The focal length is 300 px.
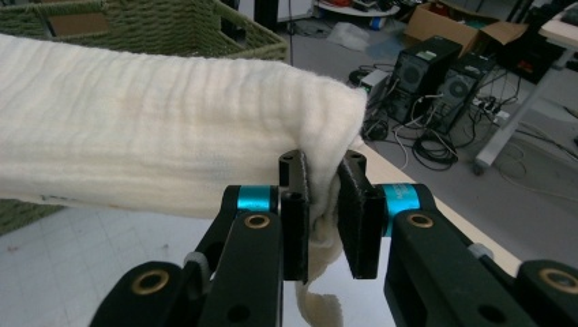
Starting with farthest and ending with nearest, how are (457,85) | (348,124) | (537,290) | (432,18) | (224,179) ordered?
(432,18) > (457,85) > (224,179) > (348,124) > (537,290)

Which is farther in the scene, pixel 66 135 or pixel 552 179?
pixel 552 179

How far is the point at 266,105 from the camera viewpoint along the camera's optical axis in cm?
12.8

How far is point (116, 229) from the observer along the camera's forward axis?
0.300 meters

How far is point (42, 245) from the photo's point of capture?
0.920 ft

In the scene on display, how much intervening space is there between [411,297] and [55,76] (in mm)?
190

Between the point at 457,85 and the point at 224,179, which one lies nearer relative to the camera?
the point at 224,179

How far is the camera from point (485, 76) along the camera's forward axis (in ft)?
4.752

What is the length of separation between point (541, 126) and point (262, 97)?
7.332 ft

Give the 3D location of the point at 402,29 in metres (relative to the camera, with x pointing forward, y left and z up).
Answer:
(2.680, -1.037, 1.217)

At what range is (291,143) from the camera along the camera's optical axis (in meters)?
0.125

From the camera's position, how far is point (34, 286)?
0.254 metres

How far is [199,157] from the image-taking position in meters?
0.129

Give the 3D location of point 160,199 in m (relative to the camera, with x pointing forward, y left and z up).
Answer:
(0.136, 0.059, -0.017)

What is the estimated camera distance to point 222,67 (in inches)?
6.17

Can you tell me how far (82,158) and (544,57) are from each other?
272.7cm

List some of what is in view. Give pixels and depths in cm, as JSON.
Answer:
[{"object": "towel", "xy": [157, 143], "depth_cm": 13.0}]

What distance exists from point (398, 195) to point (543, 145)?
81.62 inches
